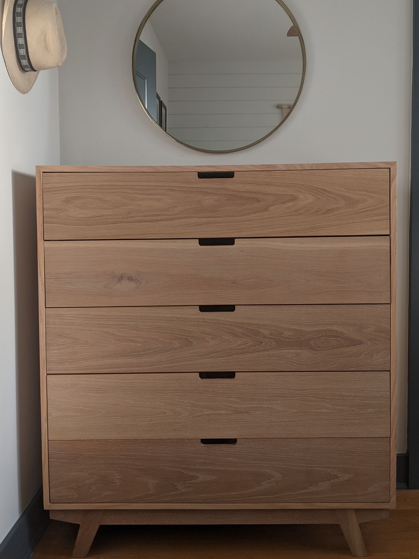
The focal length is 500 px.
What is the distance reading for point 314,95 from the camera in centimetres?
188

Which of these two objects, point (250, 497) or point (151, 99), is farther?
point (151, 99)

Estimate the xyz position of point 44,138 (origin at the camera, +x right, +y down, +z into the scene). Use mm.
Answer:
(-585, -500, 1762)

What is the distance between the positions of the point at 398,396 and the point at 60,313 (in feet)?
4.32

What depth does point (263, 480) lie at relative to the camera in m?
1.52

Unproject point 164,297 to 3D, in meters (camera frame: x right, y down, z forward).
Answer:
(-0.13, 0.05, 1.49)

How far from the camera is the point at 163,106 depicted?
1880mm

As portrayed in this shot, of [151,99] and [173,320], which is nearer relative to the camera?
[173,320]

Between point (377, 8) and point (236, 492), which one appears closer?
point (236, 492)

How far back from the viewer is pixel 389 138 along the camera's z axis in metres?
1.89

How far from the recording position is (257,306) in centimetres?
149

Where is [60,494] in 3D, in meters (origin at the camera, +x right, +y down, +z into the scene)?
(-0.45, 0.64, 1.53)

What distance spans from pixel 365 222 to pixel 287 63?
77 centimetres

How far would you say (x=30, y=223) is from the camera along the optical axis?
5.43ft

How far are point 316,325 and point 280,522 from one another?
0.62 metres

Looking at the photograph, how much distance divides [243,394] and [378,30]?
1437 millimetres

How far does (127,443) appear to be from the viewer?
1.51 m

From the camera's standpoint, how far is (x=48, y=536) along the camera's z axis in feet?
5.60

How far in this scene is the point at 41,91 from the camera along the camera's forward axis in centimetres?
172

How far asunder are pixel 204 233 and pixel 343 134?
31.1 inches

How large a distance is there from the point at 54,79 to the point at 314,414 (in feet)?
4.93
